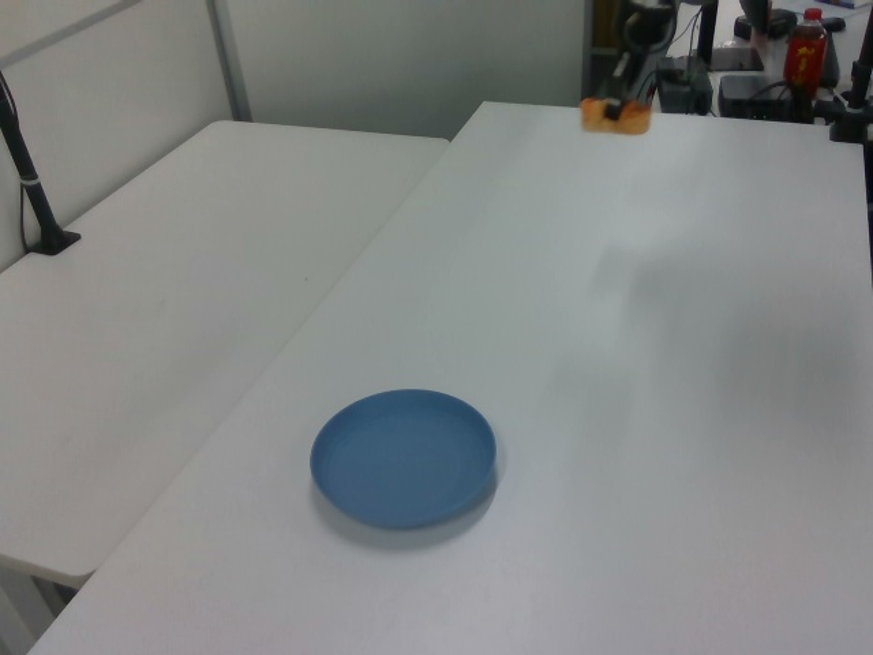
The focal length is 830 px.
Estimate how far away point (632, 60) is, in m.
1.136
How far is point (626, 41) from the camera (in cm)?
112.8
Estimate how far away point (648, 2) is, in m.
1.076
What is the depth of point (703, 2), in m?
0.961
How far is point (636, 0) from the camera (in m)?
1.096
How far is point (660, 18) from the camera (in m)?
1.098
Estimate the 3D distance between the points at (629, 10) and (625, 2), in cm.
1.5
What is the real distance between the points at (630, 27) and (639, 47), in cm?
3.2
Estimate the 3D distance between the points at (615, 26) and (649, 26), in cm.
5.1
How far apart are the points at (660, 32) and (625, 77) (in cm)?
7.2
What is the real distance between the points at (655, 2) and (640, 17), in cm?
3.4
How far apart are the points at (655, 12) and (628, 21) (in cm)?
3.6
